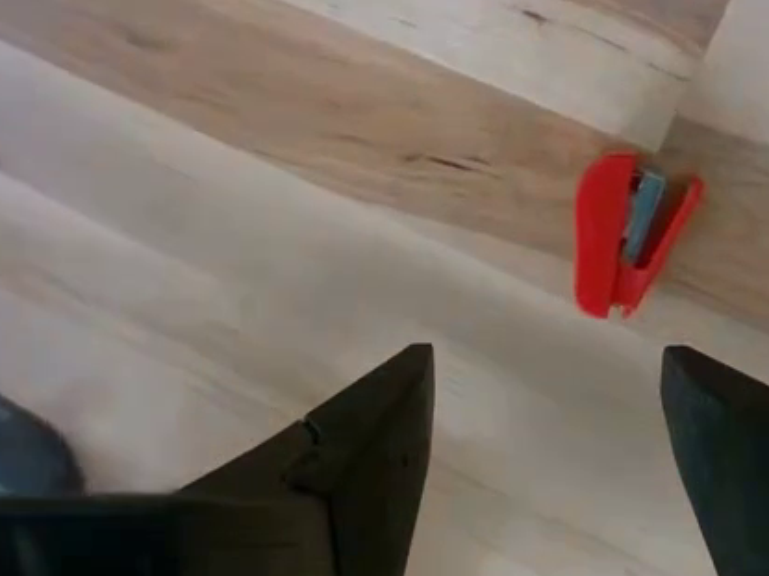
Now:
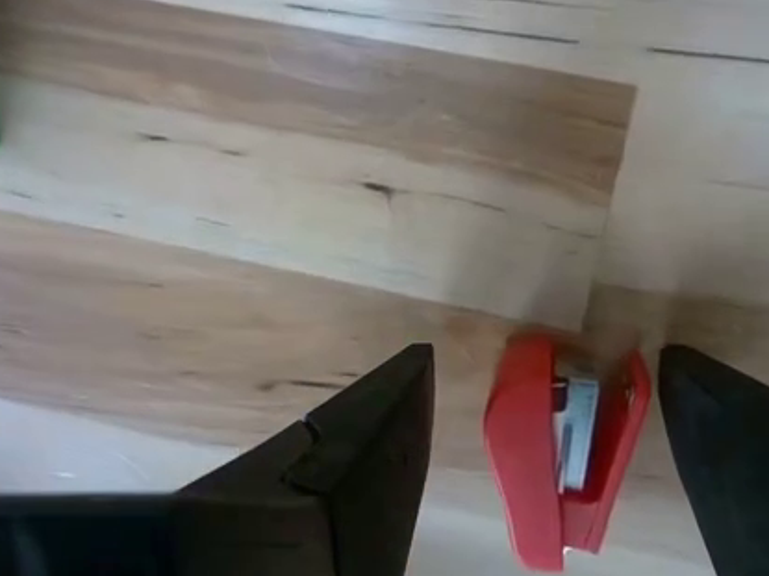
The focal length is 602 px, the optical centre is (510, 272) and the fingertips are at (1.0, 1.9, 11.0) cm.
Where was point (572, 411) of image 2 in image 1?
[642, 195]
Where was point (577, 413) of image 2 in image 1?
[645, 198]
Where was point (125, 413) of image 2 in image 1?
[291, 161]
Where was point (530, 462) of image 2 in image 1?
[605, 231]
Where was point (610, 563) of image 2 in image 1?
[635, 332]
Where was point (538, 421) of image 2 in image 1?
[617, 200]
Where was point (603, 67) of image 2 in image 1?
out of view
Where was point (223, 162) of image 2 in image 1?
out of view
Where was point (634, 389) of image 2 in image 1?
[687, 196]
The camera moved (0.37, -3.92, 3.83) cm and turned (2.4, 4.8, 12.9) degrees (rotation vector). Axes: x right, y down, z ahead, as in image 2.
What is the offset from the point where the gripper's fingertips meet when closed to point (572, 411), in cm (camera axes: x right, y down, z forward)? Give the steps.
In image 1: (642, 195)
Lens distortion: small
Without the rotation = (642, 195) rotated by (-2.4, -4.8, -12.9) degrees = (573, 200)
Disparity in y = 200 - 411 = -211 px
Pixels from centre = 200 - 272 = -72 px
Depth = (focal length · move down - pixels from centre · move ahead) / disparity = (602 · (-3.92) - (-72) · 3.83) / (-211) = (-2359.84 - (-275.76)) / (-211) = -2084.08 / (-211) = 9.9 cm
Right of the camera = (x - centre x) · depth / focal length = (572 - 510) · 9.9 / 602 = 1.0 cm
Down from the camera = (y - centre y) · depth / focal length = (411 - 272) · 9.9 / 602 = 2.3 cm
Offset = (right, down, depth) - fingertips = (1.0, 2.3, 9.9) - (1.0, 1.9, 11.0) = (0.0, 0.4, -1.1) cm
Between the fingers? yes
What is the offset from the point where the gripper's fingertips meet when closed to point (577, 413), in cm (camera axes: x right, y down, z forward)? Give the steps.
In image 1: (645, 198)
Lens distortion: small
Without the rotation = (645, 198) rotated by (-2.4, -4.8, -12.9) degrees = (576, 202)
Disparity in y = 202 - 413 = -211 px
Pixels from centre = 202 - 272 = -70 px
Depth = (focal length · move down - pixels from centre · move ahead) / disparity = (602 · (-3.92) - (-70) · 3.83) / (-211) = (-2359.84 - (-268.1)) / (-211) = -2091.74 / (-211) = 9.9 cm
Right of the camera = (x - centre x) · depth / focal length = (577 - 510) · 9.9 / 602 = 1.1 cm
Down from the camera = (y - centre y) · depth / focal length = (413 - 272) · 9.9 / 602 = 2.3 cm
Offset = (right, down, depth) - fingertips = (1.1, 2.3, 9.9) - (1.0, 1.9, 11.0) = (0.1, 0.4, -1.1) cm
Between the fingers? yes
